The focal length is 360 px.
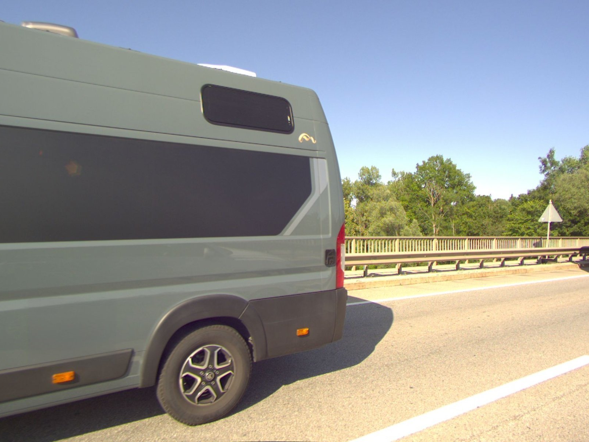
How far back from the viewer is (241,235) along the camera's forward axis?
2827mm

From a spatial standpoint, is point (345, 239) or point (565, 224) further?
point (565, 224)

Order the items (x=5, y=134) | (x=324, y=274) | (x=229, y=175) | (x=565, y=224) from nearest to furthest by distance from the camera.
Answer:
(x=5, y=134), (x=229, y=175), (x=324, y=274), (x=565, y=224)

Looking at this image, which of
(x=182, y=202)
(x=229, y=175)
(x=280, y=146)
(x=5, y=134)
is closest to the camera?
(x=5, y=134)

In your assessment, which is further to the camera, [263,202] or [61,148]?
[263,202]

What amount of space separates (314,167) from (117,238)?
1.73m

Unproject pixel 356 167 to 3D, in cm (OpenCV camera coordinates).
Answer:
(60, -51, 357)

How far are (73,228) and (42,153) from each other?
1.55 ft

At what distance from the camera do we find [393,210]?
5832cm

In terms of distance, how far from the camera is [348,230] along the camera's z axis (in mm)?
3443

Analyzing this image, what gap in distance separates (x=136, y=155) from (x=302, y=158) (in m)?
1.35

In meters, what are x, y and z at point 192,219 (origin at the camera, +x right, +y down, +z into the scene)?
(-0.73, -0.01, 2.55)

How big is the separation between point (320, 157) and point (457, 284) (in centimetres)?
749

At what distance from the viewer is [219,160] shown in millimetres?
2839

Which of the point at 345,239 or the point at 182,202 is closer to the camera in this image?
the point at 182,202

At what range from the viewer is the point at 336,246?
3348mm

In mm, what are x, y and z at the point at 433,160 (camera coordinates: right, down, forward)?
(29555, -12365, 79184)

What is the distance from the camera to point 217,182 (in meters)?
2.70

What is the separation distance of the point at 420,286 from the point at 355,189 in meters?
6.46

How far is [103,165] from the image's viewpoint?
2.28m

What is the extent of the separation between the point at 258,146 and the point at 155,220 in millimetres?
993

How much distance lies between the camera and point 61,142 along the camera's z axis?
221 cm

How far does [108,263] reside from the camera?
2.25 meters
